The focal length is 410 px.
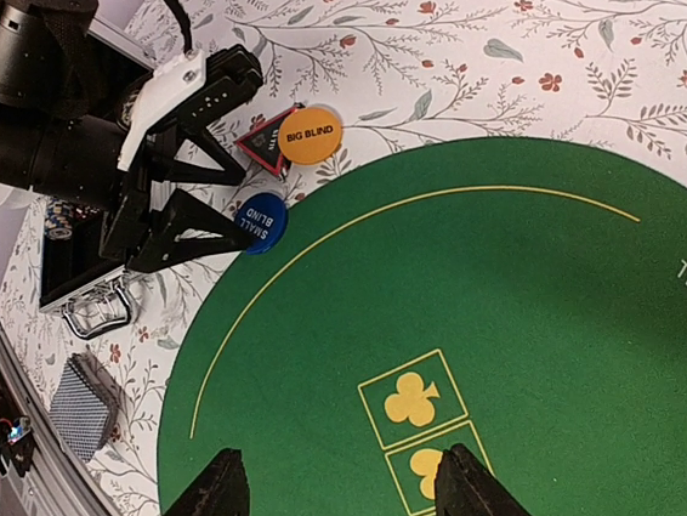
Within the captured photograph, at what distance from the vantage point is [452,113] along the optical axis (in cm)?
26.6

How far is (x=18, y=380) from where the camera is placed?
416 millimetres

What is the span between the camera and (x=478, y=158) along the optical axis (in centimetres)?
25.0

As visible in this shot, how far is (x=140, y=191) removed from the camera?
209 mm

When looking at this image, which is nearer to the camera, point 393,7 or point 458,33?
point 458,33

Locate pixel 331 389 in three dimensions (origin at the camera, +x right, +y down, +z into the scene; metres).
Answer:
(-0.007, 0.082, 0.251)

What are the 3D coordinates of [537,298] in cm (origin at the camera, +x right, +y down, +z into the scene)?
(10.9, 2.3, 21.5)

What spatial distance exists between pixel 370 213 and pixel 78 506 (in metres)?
0.424

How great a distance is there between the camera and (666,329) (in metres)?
0.179

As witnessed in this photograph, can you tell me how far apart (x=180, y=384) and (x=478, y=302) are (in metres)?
0.230

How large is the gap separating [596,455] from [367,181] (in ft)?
0.734

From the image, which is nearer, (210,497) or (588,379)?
(210,497)

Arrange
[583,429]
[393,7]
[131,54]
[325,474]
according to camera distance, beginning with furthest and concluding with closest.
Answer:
[131,54] > [393,7] > [325,474] > [583,429]

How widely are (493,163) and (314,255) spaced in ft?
0.433

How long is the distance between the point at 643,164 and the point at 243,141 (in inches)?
11.58

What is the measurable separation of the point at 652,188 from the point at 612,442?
149 mm

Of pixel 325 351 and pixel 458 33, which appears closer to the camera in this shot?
pixel 325 351

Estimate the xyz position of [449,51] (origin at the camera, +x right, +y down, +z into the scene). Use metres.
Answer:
(0.081, -0.155, 0.279)

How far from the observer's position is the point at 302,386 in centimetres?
25.9

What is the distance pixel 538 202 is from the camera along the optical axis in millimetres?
228

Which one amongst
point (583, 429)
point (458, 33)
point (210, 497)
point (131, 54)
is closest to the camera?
point (210, 497)

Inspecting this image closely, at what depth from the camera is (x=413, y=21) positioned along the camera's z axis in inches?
11.76

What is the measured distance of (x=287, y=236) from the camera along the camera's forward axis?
29.2 centimetres
